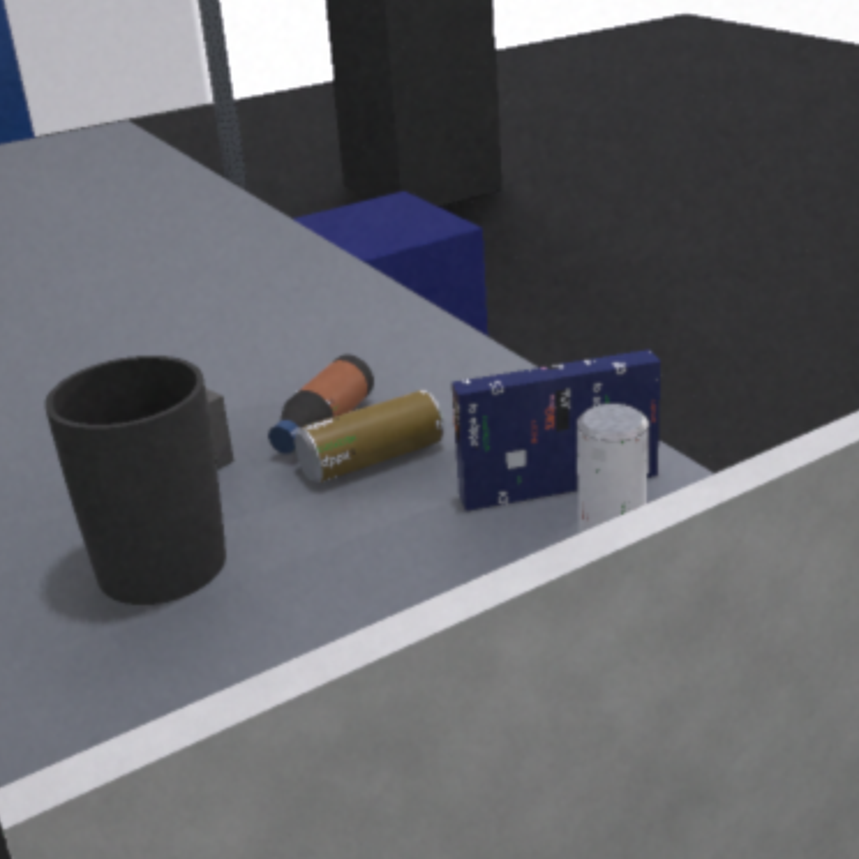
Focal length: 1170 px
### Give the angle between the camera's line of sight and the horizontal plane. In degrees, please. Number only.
30

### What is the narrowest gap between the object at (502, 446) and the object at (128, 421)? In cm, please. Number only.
20.1

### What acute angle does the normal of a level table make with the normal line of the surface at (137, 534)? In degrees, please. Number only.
87

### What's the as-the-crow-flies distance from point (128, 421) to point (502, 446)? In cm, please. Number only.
31.3

